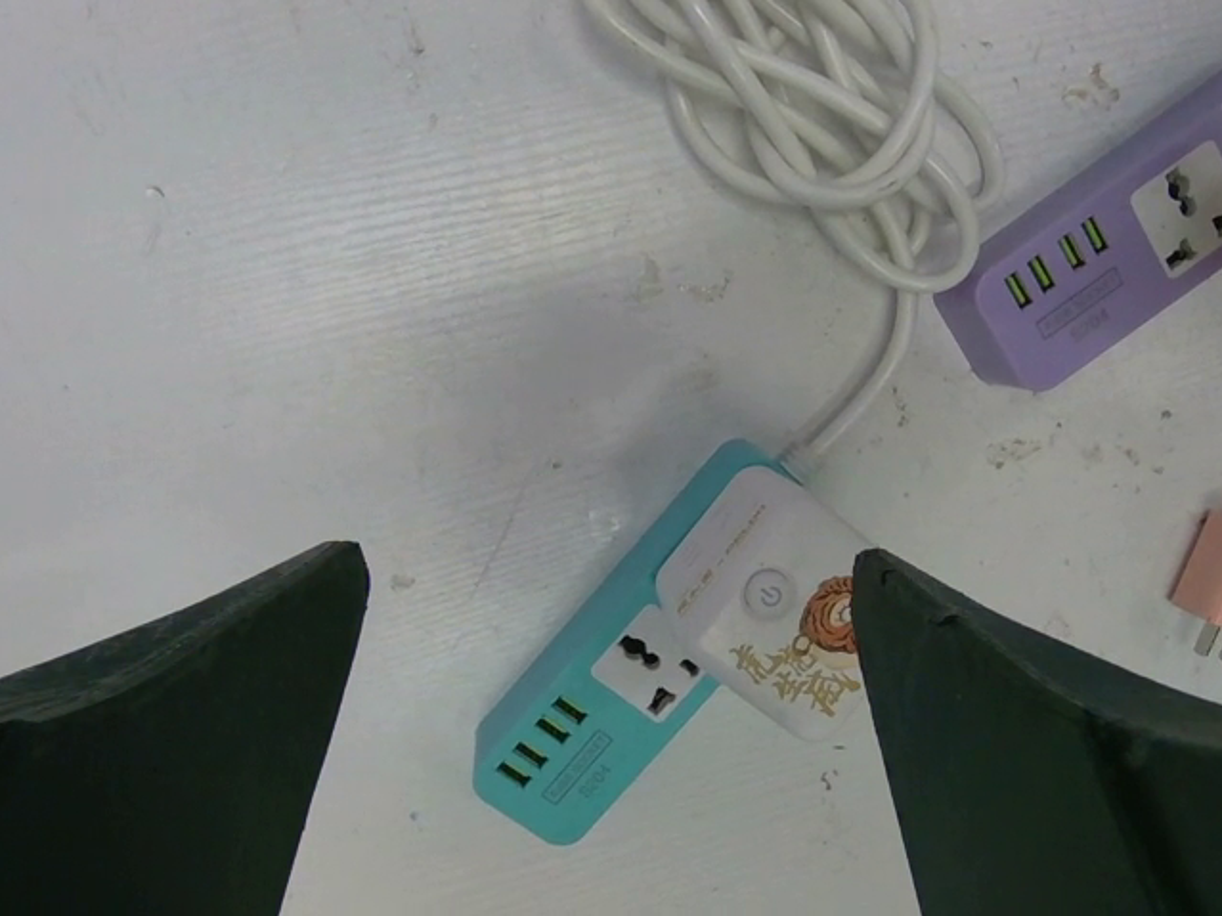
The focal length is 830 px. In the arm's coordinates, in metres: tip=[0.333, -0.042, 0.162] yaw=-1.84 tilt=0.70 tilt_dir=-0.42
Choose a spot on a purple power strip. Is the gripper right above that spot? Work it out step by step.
Purple power strip: pixel (1069, 282)
Going straight down, the gripper lands at: (572, 432)
Gap right in the picture ≈ 0.167 m
Gap up in the picture ≈ 0.053 m
Picture right, in the arm's axes = (cos(yaw), sin(yaw)) = (cos(-1.84), sin(-1.84)) = (-0.266, -0.964)
Picture up, in the arm's axes = (-sin(yaw), cos(yaw)) = (0.964, -0.266)
Move = gap right × picture right + gap up × picture up = 0.167 × (-0.266, -0.964) + 0.053 × (0.964, -0.266) = (0.007, -0.175) m
Target = tip + move = (0.333, -0.042) + (0.007, -0.175) = (0.340, -0.217) m
Distance to move = √(0.007² + (-0.175)²) = 0.175 m
Lined up (within 0.02 m)? 0.175 ≥ 0.02, so no
